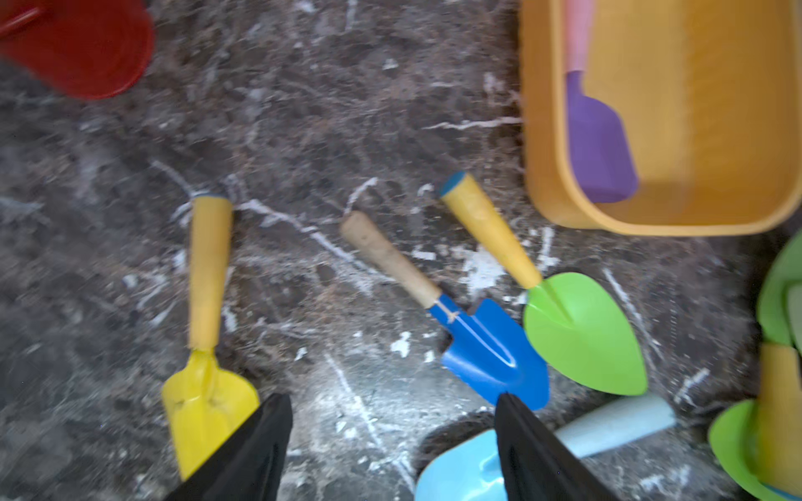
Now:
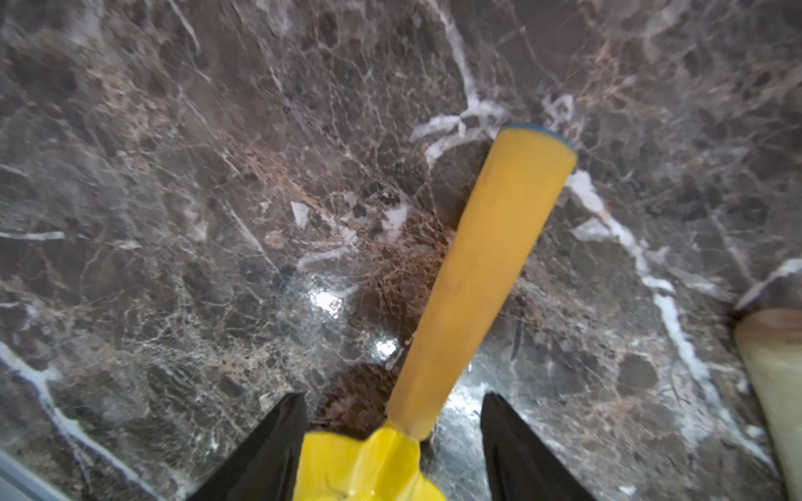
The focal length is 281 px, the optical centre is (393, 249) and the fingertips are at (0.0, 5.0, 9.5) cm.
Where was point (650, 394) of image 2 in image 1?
[336, 278]
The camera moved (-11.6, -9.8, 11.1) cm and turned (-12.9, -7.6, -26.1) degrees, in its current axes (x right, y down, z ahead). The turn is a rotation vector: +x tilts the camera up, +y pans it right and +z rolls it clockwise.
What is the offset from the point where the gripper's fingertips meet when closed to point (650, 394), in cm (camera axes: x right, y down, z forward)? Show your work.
In image 1: (336, 278)
Lens distortion: small
With the camera's turn undone = (336, 278) rotated by (12.9, 7.6, 26.1) degrees = (380, 197)
Parallax in x = 380 − 650 = -270 px
Pixels from centre = 380 − 393 = -13 px
Depth = (focal length × move right − pixels from centre × move ahead) ÷ parallax = (281 × (-11.6) − (-13) × 11.1) ÷ (-270) = (-3259.6 − (-144.3)) ÷ (-270) = -3115.3 ÷ (-270) = 11.5 cm
Right of the camera ≈ 10.6 cm
Down from the camera ≈ 5.6 cm
From the fingertips = (right, down, depth) − fingertips = (10.6, 5.6, 11.5) − (0.0, 5.0, 9.5) = (10.6, 0.6, 2.0) cm
Would closing now pinch that exact spot? no
